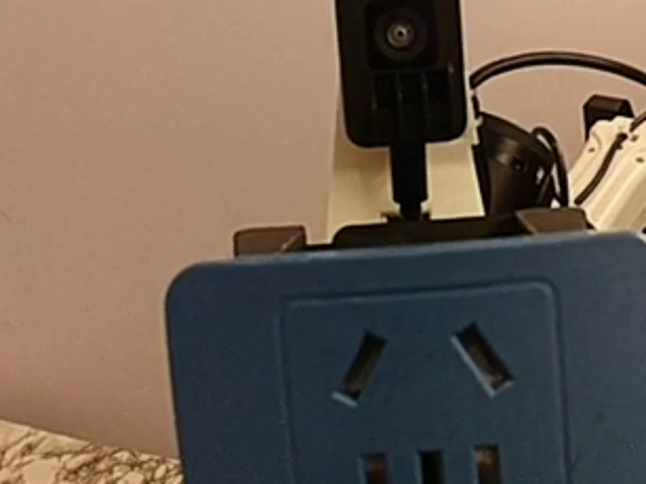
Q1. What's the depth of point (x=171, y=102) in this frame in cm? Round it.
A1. Approx. 69 centimeters

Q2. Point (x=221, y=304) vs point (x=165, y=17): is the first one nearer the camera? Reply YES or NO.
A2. YES

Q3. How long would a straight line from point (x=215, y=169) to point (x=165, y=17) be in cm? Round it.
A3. Approx. 16 centimeters

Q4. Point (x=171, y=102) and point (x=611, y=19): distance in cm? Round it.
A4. Approx. 44 centimeters

